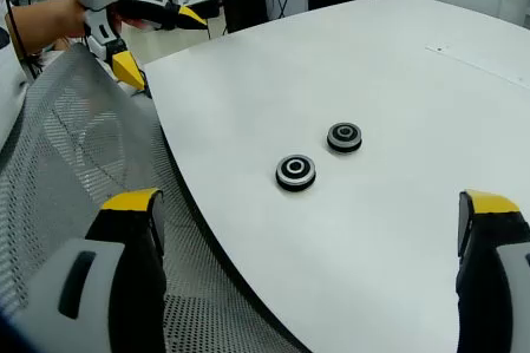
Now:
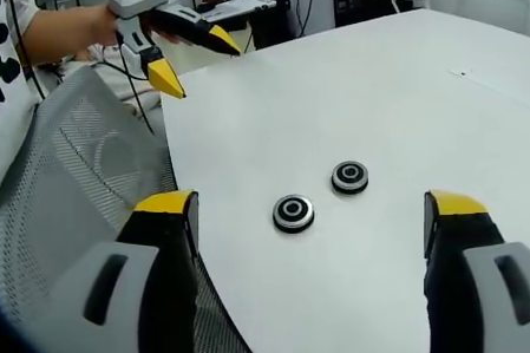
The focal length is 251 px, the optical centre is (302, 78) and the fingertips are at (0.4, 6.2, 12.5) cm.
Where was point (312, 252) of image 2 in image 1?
[316, 209]
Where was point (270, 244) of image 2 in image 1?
[276, 203]
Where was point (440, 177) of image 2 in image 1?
[432, 144]
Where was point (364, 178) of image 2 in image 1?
[358, 137]
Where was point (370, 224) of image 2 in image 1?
[368, 183]
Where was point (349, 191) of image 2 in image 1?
[345, 149]
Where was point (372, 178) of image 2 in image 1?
[365, 138]
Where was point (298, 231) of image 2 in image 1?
[301, 188]
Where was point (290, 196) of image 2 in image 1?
[293, 156]
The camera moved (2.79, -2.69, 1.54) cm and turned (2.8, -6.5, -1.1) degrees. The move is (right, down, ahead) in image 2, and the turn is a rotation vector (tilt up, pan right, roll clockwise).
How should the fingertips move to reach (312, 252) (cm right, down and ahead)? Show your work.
Same point in image 1: (316, 209)
Lens distortion: noticeable, but triangulation still works here
Corrected for the turn = (316, 209) rotated by (-2.8, 6.5, 1.1) degrees = (343, 227)
Disparity in x = 343 - 312 = 31 px
Pixels from centre = 343 - 302 = 41 px
Depth = (focal length * move right - pixels from centre * move ahead) / disparity = (251 * 2.79 - 41 * 1.54) / 31 = (700.29 - 63.14) / 31 = 637.15 / 31 = 20.6 cm
Right of the camera ~ 0.9 cm
Down from the camera ~ 17.3 cm
Offset = (right, down, depth) - fingertips = (0.9, 17.3, 20.6) - (0.4, 6.2, 12.5) = (0.5, 11.1, 8.1) cm
Between the fingers? no
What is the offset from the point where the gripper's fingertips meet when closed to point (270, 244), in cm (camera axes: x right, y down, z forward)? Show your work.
Same point in image 1: (276, 203)
Lens distortion: noticeable, but triangulation still works here
Corrected for the turn = (276, 203) rotated by (-2.8, 6.5, 1.1) degrees = (302, 218)
Disparity in x = 302 - 270 = 32 px
Pixels from centre = 302 - 302 = 0 px
Depth = (focal length * move right - pixels from centre * move ahead) / disparity = (251 * 2.79 - 0 * 1.54) / 32 = (700.29 - 0) / 32 = 700.29 / 32 = 21.9 cm
Right of the camera ~ -3.4 cm
Down from the camera ~ 17.5 cm
Offset = (right, down, depth) - fingertips = (-3.4, 17.5, 21.9) - (0.4, 6.2, 12.5) = (-3.8, 11.3, 9.4) cm
Between the fingers? no
